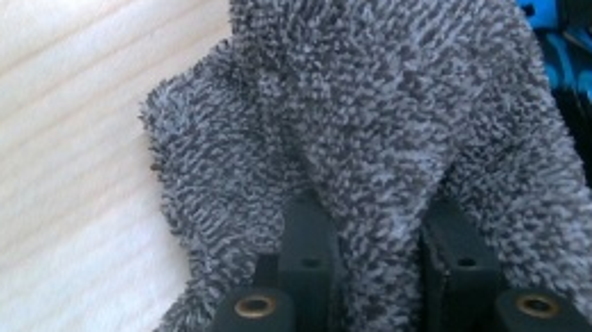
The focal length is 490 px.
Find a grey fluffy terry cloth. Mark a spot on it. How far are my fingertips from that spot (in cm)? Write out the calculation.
Where the fingertips would meet: at (366, 226), depth ≈ 11.2 cm
Grey fluffy terry cloth: at (370, 101), depth ≈ 7.6 cm
Ahead = object depth − fingertip depth = 7.6 − 11.2 = -3.6 cm
Right of the fingertips ≈ -0.3 cm
Down from the fingertips ≈ -2.2 cm
Total distance = √(ahead² + right² + down²) = √((-3.6)² + (-0.3)² + (-2.2)²) = 4.2 cm
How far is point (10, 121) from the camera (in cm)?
12.2
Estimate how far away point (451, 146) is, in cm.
8.1
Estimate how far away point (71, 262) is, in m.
0.112
